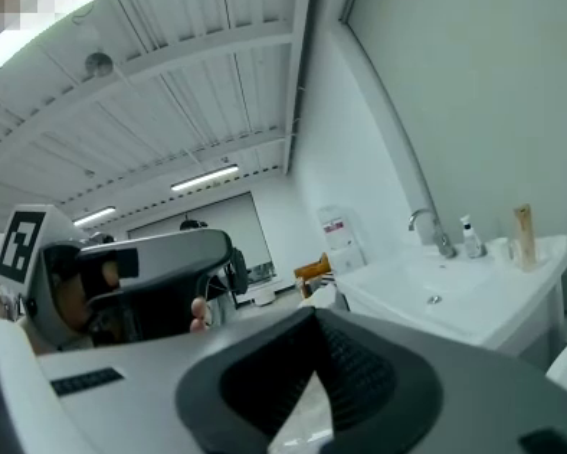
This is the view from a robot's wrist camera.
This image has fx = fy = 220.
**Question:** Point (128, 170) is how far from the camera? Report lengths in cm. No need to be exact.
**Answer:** Depth: 322cm.

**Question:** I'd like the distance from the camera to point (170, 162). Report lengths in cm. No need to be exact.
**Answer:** I'd say 337cm.

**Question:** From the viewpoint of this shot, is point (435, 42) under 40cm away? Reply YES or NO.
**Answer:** NO

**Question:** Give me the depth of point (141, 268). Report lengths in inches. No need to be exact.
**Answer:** 5in, roughly.

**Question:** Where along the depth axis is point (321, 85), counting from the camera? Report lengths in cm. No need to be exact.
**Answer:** I'd say 171cm.

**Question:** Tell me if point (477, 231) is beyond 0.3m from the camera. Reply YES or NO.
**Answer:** YES

